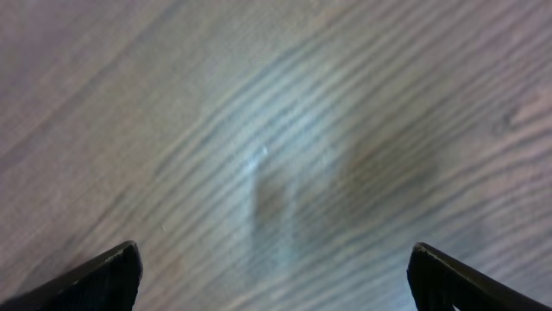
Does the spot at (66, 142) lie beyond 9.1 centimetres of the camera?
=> yes
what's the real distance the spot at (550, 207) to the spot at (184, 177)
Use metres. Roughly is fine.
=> 0.24
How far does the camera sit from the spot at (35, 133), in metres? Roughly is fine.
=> 0.23
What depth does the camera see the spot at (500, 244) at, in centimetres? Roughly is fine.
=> 17
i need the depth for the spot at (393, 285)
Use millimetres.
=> 183
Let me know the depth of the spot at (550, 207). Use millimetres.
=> 165
